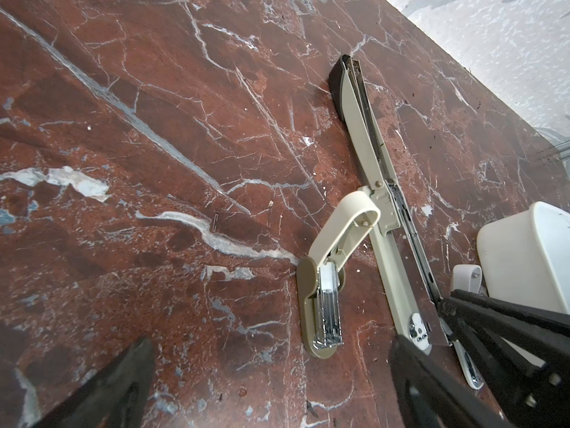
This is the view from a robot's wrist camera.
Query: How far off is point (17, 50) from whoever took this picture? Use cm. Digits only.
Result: 13.9
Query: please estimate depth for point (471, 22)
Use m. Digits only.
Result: 0.488
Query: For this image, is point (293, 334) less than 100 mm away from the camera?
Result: No.
